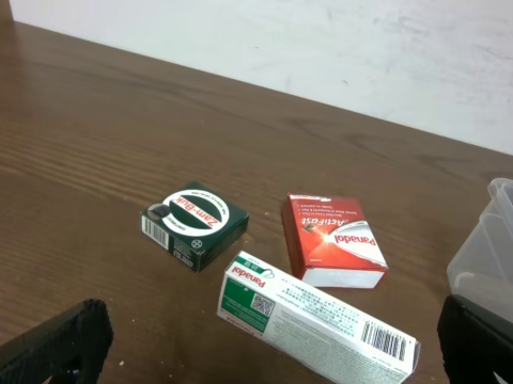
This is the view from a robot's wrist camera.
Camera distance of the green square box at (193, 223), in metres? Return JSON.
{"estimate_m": 0.279}
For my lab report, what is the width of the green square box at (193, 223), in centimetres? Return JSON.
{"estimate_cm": 6.6}
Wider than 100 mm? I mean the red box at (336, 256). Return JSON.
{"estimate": false}
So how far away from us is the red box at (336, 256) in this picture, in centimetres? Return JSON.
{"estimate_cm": 27.7}
